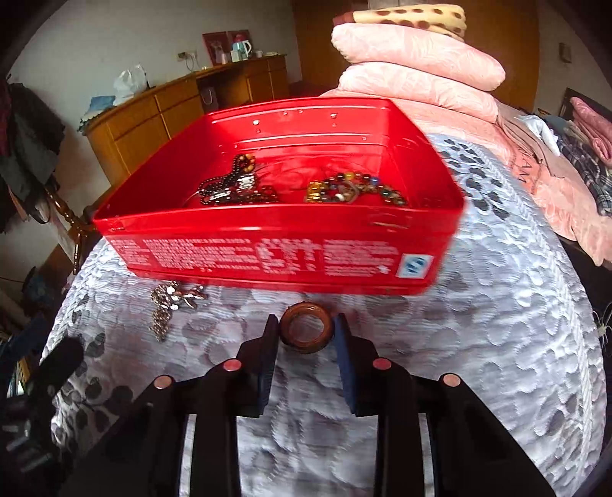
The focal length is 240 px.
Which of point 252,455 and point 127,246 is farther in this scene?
point 127,246

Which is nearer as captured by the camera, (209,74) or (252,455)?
(252,455)

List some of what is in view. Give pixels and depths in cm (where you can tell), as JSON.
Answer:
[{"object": "quilted white bedspread", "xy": [497, 306], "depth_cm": 12.1}, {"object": "brown ring", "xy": [305, 333]}, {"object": "silvery chain", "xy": [172, 306]}, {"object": "dark beaded strand", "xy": [229, 183]}, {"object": "red tin box", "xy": [267, 248], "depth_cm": 11.9}]

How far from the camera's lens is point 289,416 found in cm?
10.0

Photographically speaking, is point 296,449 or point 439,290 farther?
point 439,290

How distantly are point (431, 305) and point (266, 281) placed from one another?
10.4 cm

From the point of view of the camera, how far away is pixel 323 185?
0.198 meters

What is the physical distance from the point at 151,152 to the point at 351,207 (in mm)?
1638

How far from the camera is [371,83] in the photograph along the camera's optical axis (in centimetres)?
66.0

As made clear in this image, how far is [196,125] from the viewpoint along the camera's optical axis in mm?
243

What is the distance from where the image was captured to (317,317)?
13.5 cm

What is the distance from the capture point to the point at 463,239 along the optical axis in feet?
0.532

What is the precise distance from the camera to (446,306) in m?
0.129

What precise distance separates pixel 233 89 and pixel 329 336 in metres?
2.445

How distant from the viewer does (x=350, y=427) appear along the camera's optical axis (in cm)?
9.3

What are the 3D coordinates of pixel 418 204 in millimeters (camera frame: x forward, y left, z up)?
(165, -88, 44)

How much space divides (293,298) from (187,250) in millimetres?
72

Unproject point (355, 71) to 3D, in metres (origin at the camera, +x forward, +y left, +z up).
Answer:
(0.669, -0.188, 0.725)
